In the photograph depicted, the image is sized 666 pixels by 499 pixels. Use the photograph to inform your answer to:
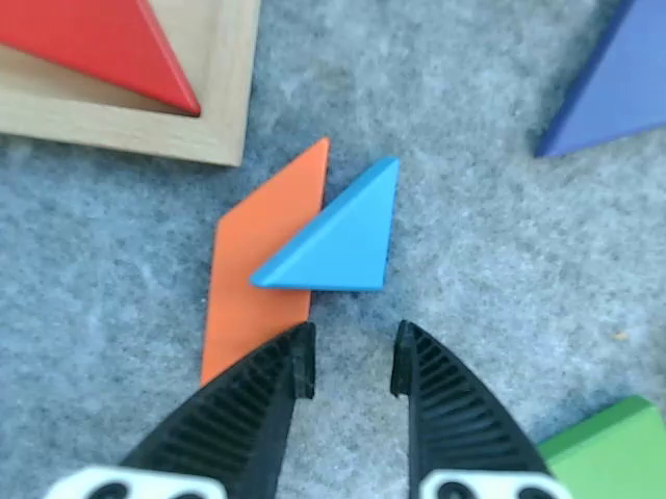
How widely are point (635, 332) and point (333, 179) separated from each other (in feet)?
0.311

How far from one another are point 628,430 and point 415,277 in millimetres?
70

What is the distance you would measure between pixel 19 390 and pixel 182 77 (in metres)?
0.093

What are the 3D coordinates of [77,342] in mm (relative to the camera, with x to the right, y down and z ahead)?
(-71, 24, 124)

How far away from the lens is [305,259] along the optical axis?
4.14 inches

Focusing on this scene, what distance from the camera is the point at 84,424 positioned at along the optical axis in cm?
12.7

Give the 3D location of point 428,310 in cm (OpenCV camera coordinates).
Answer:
(2.2, 1.6, 12.8)

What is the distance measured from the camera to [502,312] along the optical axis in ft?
0.424

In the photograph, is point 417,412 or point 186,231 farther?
point 186,231

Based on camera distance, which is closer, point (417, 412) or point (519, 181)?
point (417, 412)

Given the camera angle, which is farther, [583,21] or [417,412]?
[583,21]

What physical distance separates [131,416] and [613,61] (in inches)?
6.02

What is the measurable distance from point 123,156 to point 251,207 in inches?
1.43

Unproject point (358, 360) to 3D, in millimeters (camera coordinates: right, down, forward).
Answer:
(3, 30, 129)

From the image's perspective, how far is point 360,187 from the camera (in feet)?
0.374

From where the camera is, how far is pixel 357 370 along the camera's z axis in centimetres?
12.9

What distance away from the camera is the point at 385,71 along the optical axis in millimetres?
120

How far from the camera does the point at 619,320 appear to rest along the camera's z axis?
0.132m

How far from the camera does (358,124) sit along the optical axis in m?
0.121

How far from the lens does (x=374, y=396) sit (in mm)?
130
